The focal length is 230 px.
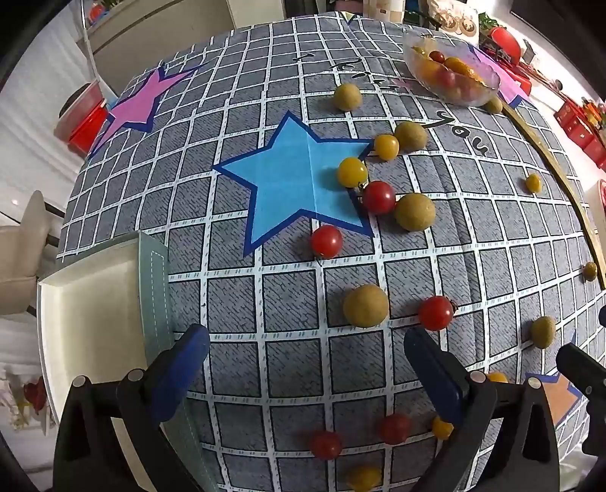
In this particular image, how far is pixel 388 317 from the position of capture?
0.444 ft

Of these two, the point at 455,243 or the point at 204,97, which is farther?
the point at 204,97

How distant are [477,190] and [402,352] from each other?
145mm

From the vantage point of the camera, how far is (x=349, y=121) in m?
0.179

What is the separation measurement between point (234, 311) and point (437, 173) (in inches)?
7.29

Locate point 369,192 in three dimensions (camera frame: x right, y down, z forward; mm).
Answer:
(41, -42, 140)

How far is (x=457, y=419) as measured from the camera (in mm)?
51

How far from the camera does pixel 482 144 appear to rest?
0.164 m

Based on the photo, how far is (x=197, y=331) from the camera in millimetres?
89

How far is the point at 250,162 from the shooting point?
175mm

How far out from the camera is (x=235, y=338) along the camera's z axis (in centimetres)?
13.9

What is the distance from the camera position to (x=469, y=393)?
5.5 cm

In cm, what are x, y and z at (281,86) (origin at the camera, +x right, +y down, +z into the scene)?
(-2.5, -18.4, 20.1)

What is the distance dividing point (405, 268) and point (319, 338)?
71mm

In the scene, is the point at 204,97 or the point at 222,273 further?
the point at 204,97

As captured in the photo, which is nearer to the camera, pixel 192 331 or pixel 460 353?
pixel 192 331

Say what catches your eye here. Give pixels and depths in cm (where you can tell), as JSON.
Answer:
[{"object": "red tomato", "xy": [435, 313], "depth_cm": 11.8}, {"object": "longan", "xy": [365, 305], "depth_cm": 12.0}, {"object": "glass bowl", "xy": [450, 72]}]

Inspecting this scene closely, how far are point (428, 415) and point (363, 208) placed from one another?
0.152 metres
